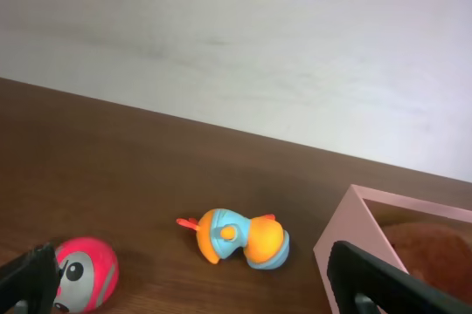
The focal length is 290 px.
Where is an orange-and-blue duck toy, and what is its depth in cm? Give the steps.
Location: (227, 231)
Opposite edges: (197, 233), (288, 244)
Span in the image = √((288 − 197)² + (244 − 233)²) = 92 px
Real span ≈ 9.6 cm
Distance from the camera = focal length × real span / span in the image = 290 × 9.6 / 92 = 30.3 cm
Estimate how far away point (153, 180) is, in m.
0.412
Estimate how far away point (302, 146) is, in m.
0.613
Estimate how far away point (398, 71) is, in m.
0.525
